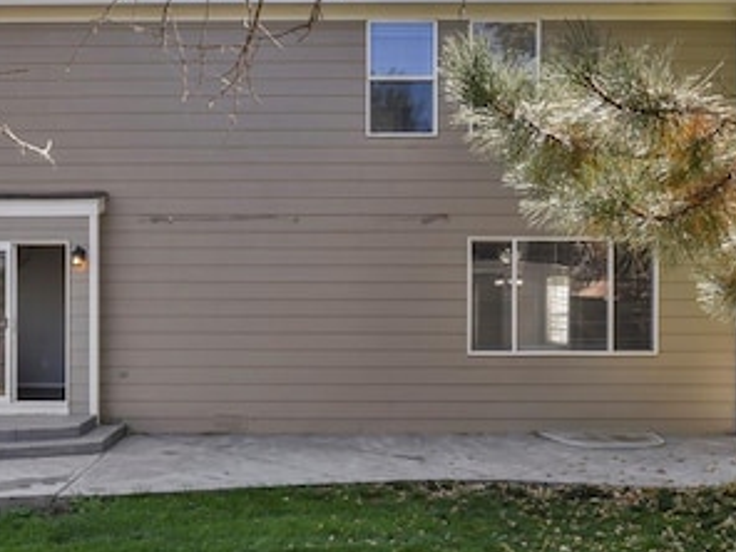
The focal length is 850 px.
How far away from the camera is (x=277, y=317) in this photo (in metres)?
9.19

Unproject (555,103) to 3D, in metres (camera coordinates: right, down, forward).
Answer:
(0.81, -0.75, 3.93)

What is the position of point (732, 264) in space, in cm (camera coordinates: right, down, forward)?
(180, -4, 452)

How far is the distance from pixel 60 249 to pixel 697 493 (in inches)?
275

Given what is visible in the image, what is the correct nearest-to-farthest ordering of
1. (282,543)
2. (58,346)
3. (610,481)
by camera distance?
1. (282,543)
2. (610,481)
3. (58,346)

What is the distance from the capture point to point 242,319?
9148 mm

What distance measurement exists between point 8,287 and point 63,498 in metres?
3.74

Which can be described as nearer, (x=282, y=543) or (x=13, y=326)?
(x=282, y=543)

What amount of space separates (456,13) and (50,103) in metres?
4.45

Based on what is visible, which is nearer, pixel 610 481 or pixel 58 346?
pixel 610 481

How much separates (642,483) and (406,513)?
2.24 metres

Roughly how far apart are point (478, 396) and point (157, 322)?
357cm

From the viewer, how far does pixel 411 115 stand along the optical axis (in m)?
9.49

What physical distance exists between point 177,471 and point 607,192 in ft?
14.3

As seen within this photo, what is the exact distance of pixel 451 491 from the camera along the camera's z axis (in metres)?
6.42

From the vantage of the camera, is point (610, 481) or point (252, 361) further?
point (252, 361)

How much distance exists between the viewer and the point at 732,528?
564 cm

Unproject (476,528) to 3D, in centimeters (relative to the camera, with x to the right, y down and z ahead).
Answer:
(67, 160, 539)

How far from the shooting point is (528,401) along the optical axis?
372 inches

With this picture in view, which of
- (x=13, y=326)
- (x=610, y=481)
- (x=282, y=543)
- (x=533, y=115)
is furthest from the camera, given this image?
(x=13, y=326)

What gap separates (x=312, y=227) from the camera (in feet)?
30.5

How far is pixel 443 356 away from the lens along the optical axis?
30.7 feet

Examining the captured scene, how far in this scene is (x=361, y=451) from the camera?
815cm
